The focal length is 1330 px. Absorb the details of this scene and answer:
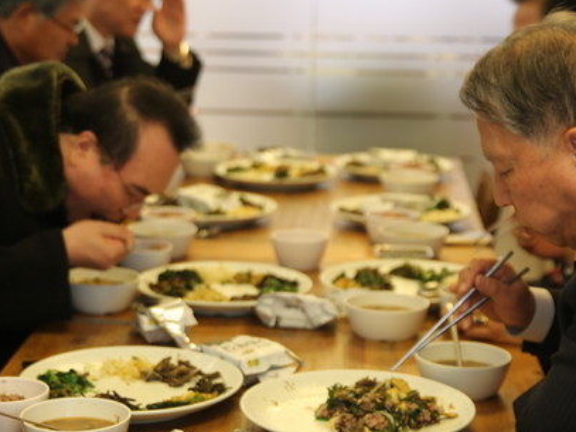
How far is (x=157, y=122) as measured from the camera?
2.72 meters

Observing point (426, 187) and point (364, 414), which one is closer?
point (364, 414)

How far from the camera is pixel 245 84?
5335mm

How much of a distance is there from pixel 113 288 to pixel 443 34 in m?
2.95

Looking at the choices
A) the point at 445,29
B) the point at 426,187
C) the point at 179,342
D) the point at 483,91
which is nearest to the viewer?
the point at 483,91

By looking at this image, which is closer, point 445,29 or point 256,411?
point 256,411

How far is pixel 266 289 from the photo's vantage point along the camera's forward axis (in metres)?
2.78

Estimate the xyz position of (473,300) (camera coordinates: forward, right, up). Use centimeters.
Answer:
(241, 33, -15)

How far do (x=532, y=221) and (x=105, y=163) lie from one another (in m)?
1.09

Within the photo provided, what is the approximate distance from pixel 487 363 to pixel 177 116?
0.88 meters

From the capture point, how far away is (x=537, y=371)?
2.35m

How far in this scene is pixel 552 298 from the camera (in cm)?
248

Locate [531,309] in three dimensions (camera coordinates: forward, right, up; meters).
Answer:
(2.41, 0.44, -0.17)

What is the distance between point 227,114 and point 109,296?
2.81 m

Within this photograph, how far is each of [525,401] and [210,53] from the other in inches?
142

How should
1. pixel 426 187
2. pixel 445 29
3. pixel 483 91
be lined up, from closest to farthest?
1. pixel 483 91
2. pixel 426 187
3. pixel 445 29

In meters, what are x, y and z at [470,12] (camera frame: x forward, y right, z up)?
(5.24, 0.72, 0.81)

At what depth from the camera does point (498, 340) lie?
2496 millimetres

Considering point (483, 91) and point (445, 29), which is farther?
point (445, 29)

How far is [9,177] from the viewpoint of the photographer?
2.76m

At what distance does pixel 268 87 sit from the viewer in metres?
5.33

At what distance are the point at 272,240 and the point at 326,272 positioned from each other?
202 mm

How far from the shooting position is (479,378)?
215 cm
